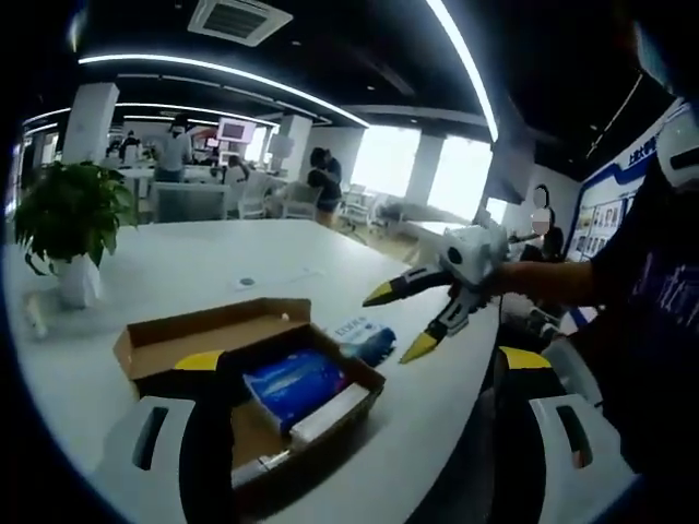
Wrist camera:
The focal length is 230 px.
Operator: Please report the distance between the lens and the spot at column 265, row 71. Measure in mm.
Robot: 3118
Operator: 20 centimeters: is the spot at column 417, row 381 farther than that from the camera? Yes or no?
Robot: Yes.
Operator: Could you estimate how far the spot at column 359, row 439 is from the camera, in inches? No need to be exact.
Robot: 10
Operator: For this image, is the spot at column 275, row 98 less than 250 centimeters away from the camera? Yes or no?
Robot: No.
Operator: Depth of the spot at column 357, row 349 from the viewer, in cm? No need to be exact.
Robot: 36
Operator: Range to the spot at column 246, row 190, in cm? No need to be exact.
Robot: 250
